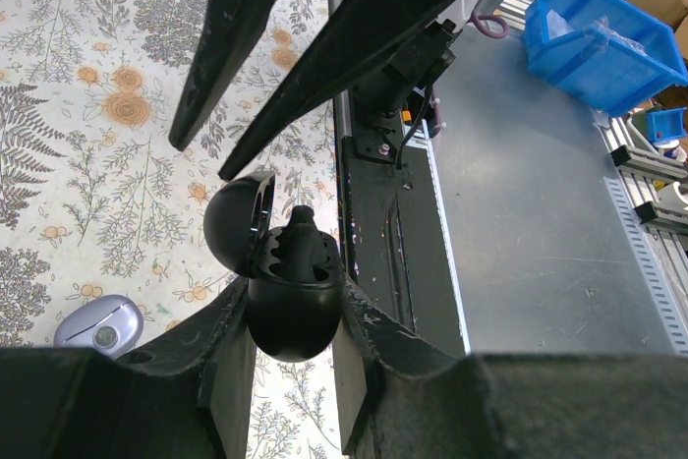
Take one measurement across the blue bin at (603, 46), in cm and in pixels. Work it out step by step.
Actual size ≈ 26.7 cm
Opposite edges: (527, 9), (669, 86)
Size in pixels = sqrt((669 - 527)^2 + (86 - 9)^2) = 162 px
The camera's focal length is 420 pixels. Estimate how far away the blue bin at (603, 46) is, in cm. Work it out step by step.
Depth = focal length * actual size / size in pixels = 420 * 26.7 / 162 = 69.2 cm
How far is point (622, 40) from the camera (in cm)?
66.4
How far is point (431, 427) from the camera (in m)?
0.043
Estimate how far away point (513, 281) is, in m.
0.508
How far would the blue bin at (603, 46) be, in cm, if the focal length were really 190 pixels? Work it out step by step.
Depth = focal length * actual size / size in pixels = 190 * 26.7 / 162 = 31.3 cm
